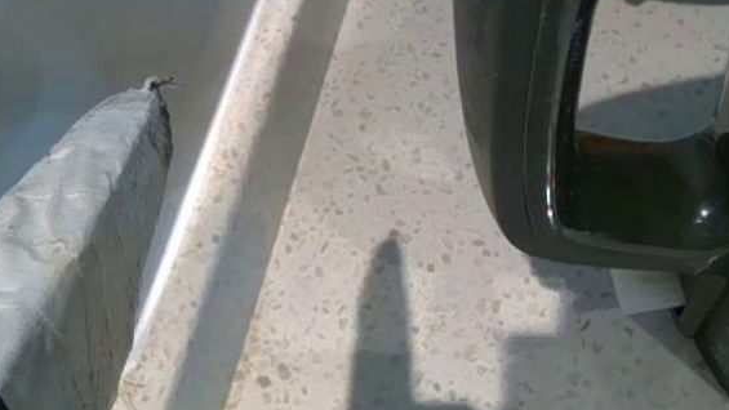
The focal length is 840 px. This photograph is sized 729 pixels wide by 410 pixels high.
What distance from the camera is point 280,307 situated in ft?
0.93

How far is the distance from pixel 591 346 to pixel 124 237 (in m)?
0.19

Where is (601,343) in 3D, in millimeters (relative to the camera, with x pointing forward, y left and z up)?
(258, -74, -43)

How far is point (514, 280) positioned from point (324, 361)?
2.63 inches

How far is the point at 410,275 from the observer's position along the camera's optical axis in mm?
280

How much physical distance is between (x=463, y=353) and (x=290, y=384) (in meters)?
0.06

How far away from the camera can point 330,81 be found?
1.053 ft

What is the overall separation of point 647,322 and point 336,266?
10.3cm

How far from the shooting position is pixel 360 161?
304mm

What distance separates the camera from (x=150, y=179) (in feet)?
0.38

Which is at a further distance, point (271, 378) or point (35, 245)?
point (271, 378)

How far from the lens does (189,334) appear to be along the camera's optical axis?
0.24 m

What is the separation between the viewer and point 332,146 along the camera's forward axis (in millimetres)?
309

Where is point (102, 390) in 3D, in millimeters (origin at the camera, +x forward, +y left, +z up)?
(100, 30, -21)

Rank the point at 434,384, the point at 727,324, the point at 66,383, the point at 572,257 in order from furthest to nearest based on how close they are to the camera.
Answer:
the point at 434,384
the point at 727,324
the point at 572,257
the point at 66,383

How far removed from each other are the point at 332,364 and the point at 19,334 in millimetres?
193

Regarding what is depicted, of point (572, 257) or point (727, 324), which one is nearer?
point (572, 257)

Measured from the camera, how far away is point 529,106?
0.13m

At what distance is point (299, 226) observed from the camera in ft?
0.97

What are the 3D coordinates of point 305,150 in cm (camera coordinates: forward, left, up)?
(30.9, 2.2, 2.1)

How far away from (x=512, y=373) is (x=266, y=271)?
0.296 ft

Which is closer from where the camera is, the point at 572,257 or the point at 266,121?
the point at 572,257

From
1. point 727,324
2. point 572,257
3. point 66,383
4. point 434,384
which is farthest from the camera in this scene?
point 434,384
